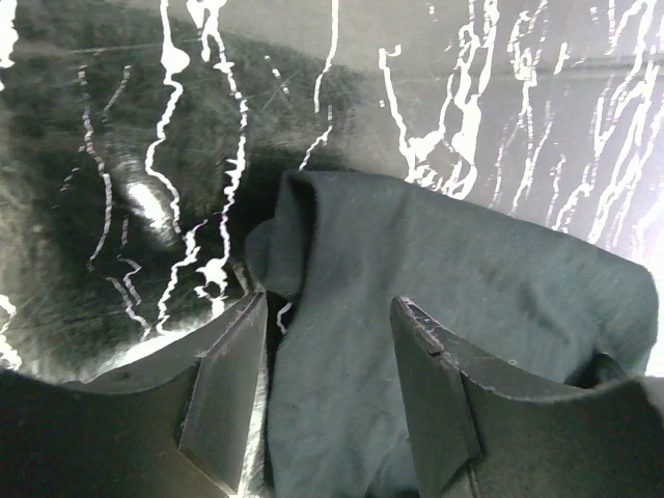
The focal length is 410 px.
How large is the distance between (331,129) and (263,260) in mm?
57

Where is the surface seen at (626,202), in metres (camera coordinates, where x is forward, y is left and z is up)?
(0.343, -0.251, 0.043)

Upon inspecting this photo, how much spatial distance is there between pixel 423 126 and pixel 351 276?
75 mm

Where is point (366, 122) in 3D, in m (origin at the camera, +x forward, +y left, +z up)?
(0.163, -0.013, 0.052)

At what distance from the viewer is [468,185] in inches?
8.37

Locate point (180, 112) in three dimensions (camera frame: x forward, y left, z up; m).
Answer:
(0.122, 0.047, 0.043)

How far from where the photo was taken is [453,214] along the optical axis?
0.20 meters

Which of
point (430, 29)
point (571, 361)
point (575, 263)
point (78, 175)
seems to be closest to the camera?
point (78, 175)

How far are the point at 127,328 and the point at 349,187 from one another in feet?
0.31

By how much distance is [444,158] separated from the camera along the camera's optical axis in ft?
0.64

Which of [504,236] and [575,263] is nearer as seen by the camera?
[504,236]

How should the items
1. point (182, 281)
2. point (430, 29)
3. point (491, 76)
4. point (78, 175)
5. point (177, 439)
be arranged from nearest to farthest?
point (177, 439) < point (78, 175) < point (182, 281) < point (430, 29) < point (491, 76)

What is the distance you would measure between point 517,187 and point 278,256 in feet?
0.53

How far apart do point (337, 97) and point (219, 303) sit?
0.09m

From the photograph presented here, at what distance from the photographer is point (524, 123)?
0.737ft

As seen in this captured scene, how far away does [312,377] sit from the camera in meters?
0.19

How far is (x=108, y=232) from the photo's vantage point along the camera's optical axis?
12.1 cm

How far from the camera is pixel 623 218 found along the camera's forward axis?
351 mm

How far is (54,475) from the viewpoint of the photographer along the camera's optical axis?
43mm

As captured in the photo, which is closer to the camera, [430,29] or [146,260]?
[146,260]

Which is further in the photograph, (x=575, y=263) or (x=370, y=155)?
(x=575, y=263)

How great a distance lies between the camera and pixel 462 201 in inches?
8.24

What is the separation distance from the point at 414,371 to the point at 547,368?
0.896ft
